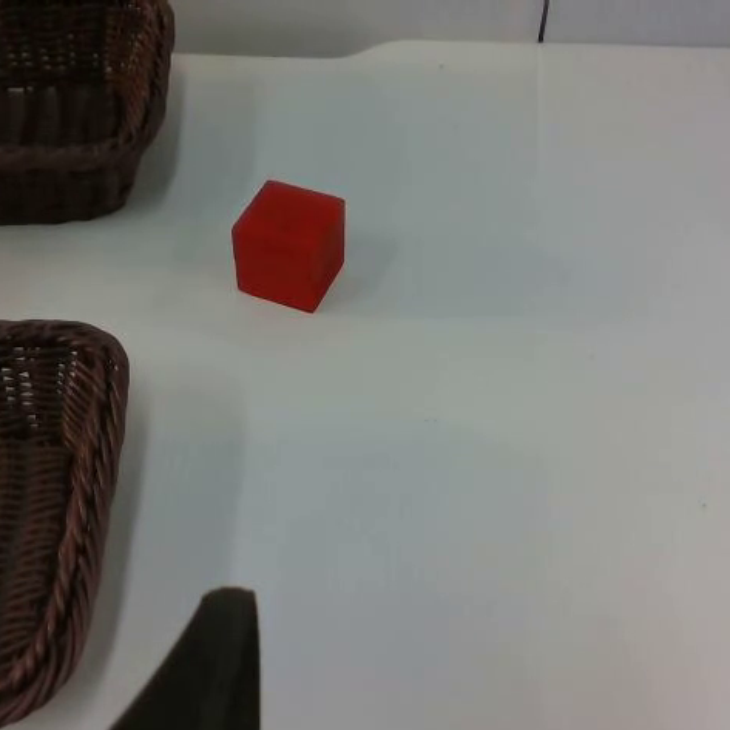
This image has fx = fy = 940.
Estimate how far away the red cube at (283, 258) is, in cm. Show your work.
True span ≈ 6.4 cm
Edges: (272, 299), (304, 190)
Span in the image = sqrt((304 - 272)^2 + (299 - 190)^2) = 114 px
Distance = focal length * true span / span in the image = 940 * 6.4 / 114 = 52.8 cm
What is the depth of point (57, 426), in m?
0.468
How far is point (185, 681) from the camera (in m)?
0.088
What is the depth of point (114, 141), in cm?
53.9
